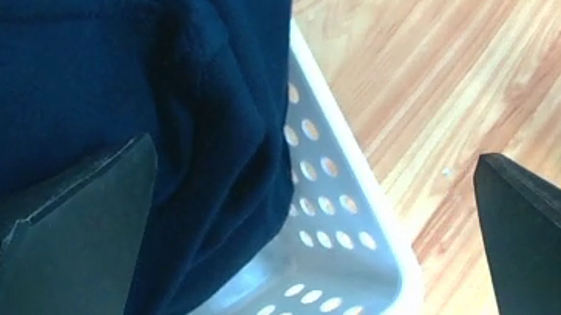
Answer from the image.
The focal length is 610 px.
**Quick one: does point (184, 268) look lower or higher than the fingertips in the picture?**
lower

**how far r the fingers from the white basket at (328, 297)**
about 9.8 centimeters

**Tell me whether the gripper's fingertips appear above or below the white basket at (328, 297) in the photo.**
above

